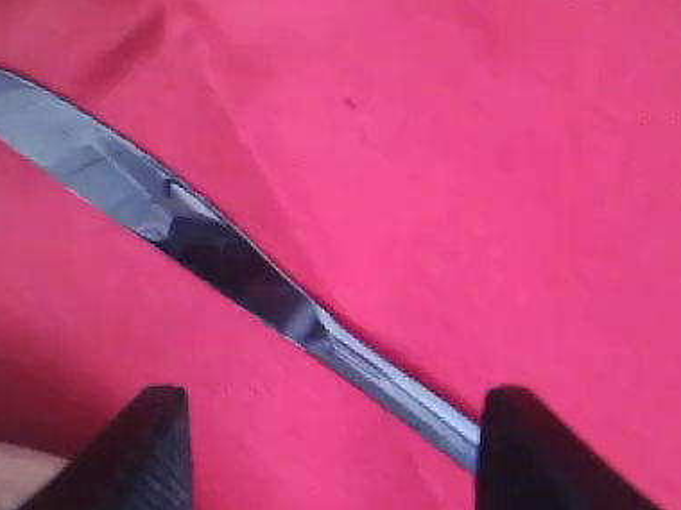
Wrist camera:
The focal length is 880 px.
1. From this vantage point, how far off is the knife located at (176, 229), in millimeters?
approximately 206 millimeters
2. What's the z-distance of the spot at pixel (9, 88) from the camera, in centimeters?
approximately 19.7 centimeters
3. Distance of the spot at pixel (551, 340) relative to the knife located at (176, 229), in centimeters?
approximately 9.5 centimeters
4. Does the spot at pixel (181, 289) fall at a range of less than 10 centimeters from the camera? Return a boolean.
false
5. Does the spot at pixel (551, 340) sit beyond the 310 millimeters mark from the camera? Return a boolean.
false
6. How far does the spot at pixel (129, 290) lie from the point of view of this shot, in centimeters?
approximately 20.8 centimeters
